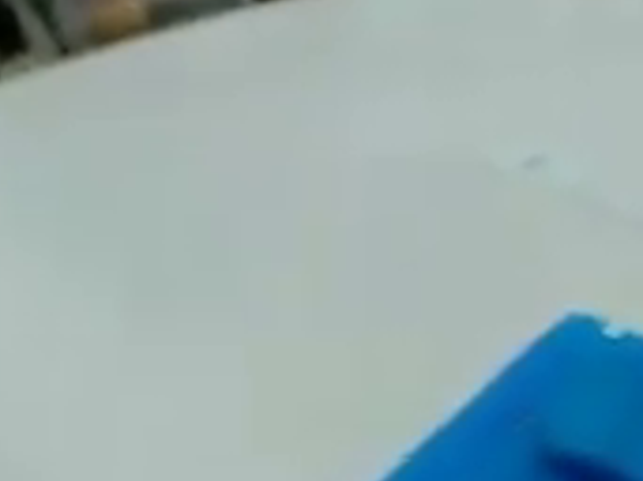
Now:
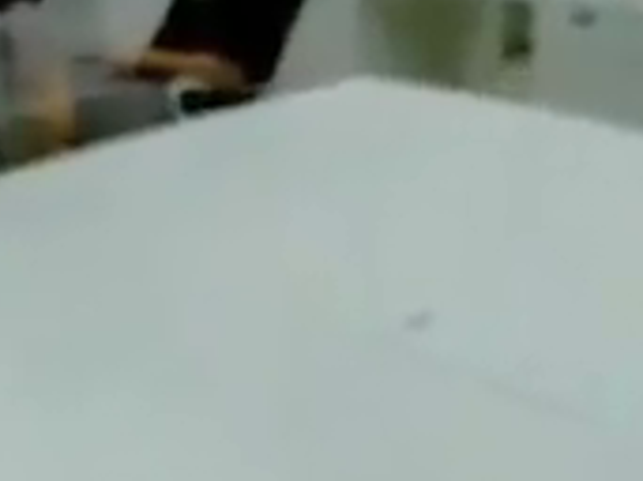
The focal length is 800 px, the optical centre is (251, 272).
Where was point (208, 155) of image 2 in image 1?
[291, 31]
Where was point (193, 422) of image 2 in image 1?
[310, 253]
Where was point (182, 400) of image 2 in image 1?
[296, 234]
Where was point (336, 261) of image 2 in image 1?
[440, 113]
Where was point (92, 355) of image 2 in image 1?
[196, 197]
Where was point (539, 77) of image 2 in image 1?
out of view
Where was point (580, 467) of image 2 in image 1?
out of view
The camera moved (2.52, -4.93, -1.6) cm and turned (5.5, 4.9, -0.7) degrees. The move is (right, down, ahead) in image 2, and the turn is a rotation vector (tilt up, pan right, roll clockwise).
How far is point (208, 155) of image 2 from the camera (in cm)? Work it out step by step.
Match in image 1: (291, 31)
Lens distortion: too large to triangulate
Estimated depth ≈ 80.9 cm
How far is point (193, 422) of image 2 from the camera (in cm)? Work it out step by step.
Match in image 1: (310, 253)
Lens distortion: small
With the camera's turn undone = (310, 253) rotated by (-5.5, -4.9, 0.7) degrees = (241, 330)
Disparity in y = 330 - 422 = -92 px
Pixels from centre = 330 - 272 = 58 px
Depth = (focal length * move down - pixels from centre * move ahead) / disparity = (800 * (-4.93) - 58 * (-1.6)) / (-92) = (-3944 - (-92.8)) / (-92) = -3851.2 / (-92) = 41.9 cm
